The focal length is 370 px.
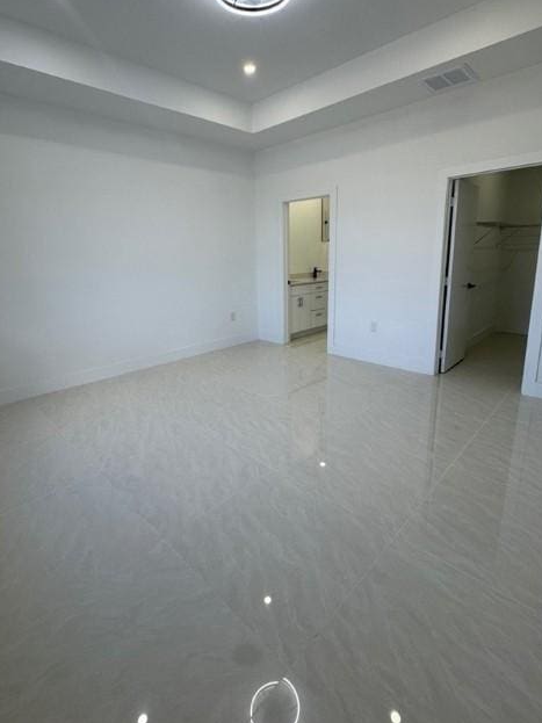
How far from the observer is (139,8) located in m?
2.27

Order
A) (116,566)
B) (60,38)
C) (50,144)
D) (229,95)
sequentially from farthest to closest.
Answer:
(229,95) > (50,144) > (60,38) > (116,566)

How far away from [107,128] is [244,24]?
1755mm

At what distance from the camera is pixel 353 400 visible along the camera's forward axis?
348 centimetres

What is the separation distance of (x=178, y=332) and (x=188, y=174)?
194cm

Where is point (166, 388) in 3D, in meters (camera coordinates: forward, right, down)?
(3.75, -1.08, 0.25)

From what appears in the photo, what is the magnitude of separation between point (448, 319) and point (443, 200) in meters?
1.22

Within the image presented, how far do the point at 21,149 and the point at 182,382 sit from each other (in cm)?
263

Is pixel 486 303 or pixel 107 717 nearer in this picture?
pixel 107 717

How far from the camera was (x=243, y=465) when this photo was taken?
246 cm

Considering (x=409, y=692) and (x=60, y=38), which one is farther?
(x=60, y=38)

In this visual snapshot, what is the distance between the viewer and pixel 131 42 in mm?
2641

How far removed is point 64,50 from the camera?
2.56 metres

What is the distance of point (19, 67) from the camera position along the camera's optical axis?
2.42 m

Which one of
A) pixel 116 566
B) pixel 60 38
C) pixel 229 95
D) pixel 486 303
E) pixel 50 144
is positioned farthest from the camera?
pixel 486 303

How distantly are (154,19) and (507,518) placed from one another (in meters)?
3.89

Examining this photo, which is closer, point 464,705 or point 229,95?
point 464,705

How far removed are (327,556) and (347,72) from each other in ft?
12.5

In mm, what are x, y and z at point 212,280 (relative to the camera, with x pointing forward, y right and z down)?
(4811, -792, -1116)

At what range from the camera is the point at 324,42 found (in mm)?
2787

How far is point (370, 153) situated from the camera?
391 centimetres

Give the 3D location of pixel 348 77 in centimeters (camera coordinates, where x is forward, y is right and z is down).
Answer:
(315, 70, -260)

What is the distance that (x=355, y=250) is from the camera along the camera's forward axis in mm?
4327
